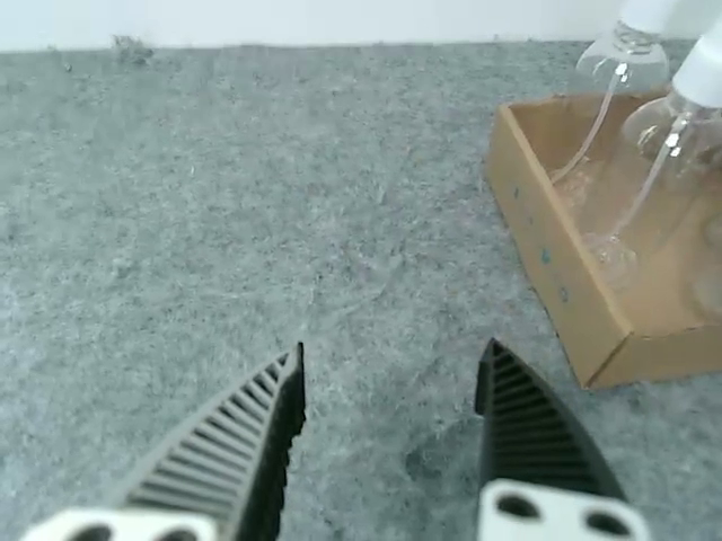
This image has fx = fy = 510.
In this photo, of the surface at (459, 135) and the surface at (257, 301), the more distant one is the surface at (459, 135).
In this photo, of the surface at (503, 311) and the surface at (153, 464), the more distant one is the surface at (503, 311).
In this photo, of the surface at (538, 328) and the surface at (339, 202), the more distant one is the surface at (339, 202).
